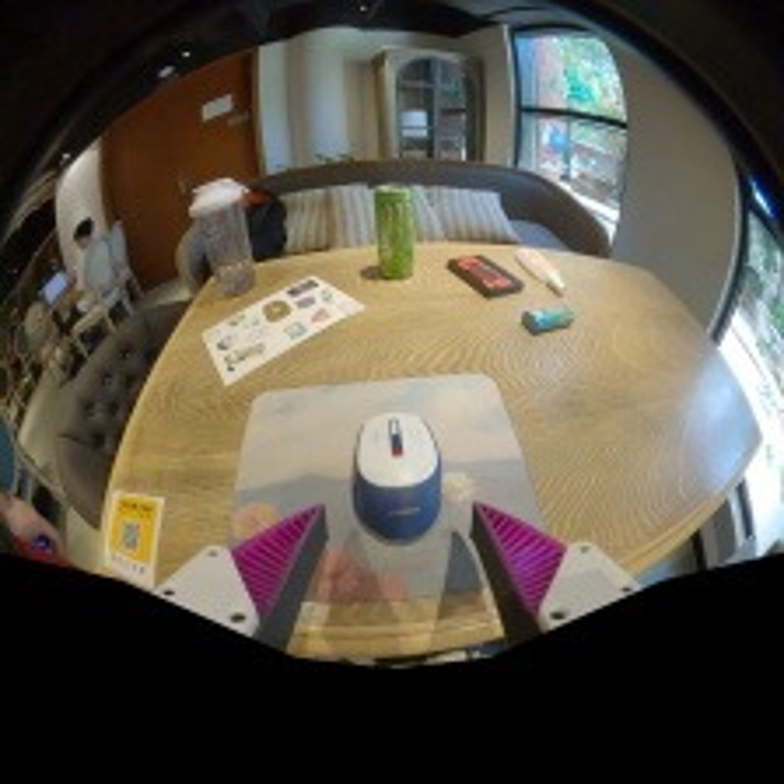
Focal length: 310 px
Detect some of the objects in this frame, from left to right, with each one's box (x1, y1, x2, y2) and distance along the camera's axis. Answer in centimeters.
1. clear plastic cup: [189, 178, 256, 298]; 35.5 cm
2. white sticker sheet: [203, 276, 364, 385]; 38.9 cm
3. mouse pad: [228, 374, 542, 606]; 27.5 cm
4. striped pillow: [280, 189, 329, 256]; 116.1 cm
5. striped pillow: [329, 182, 378, 248]; 108.9 cm
6. white and blue computer mouse: [354, 413, 441, 539]; 19.8 cm
7. green can: [374, 186, 416, 280]; 38.2 cm
8. striped pillow: [413, 186, 448, 242]; 107.2 cm
9. striped pillow: [427, 186, 518, 245]; 108.9 cm
10. black and red box: [448, 256, 525, 298]; 45.1 cm
11. white tube: [514, 248, 564, 294]; 48.0 cm
12. small blue green packet: [522, 304, 574, 336]; 36.4 cm

